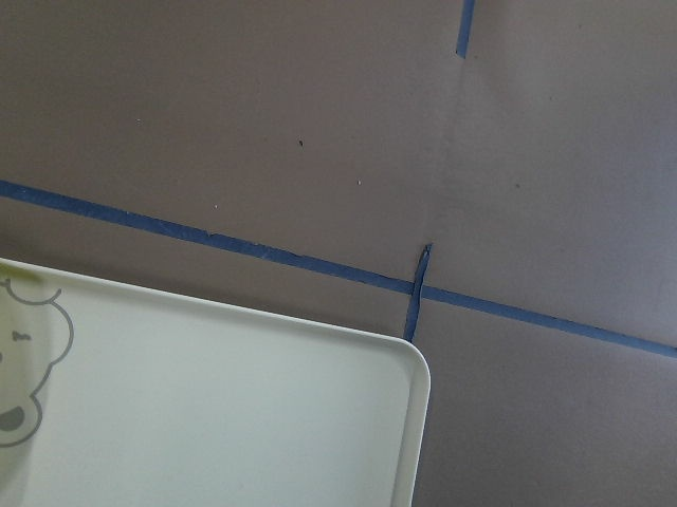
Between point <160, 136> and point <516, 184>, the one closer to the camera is point <160, 136>.
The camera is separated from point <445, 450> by 391 mm.
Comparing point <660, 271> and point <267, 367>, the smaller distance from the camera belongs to point <267, 367>.
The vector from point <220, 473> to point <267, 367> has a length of 76 mm.
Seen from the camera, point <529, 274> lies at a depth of 429 mm.
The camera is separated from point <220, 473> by 333 mm.
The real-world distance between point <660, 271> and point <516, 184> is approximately 183 mm.
